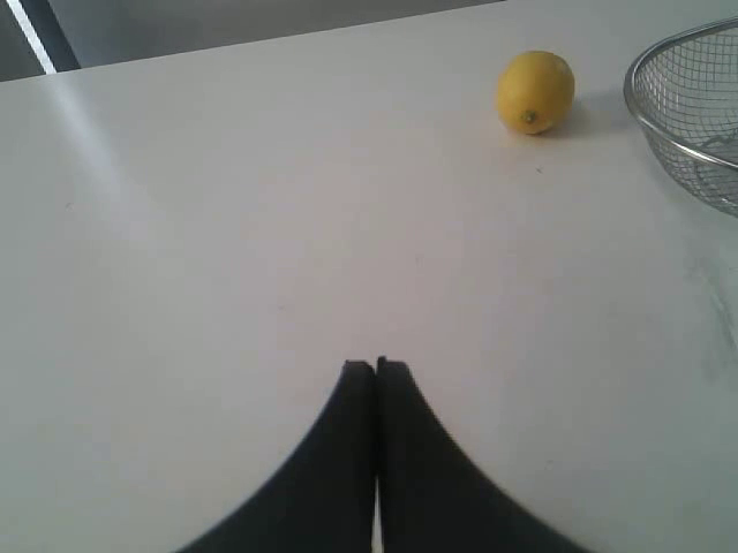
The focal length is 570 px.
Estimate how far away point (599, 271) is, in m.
0.322
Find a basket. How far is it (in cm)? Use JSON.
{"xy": [680, 89], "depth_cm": 39.5}
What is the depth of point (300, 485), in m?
0.073
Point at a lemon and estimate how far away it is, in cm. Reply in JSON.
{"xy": [536, 83], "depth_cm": 40.1}
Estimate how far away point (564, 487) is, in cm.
23.1
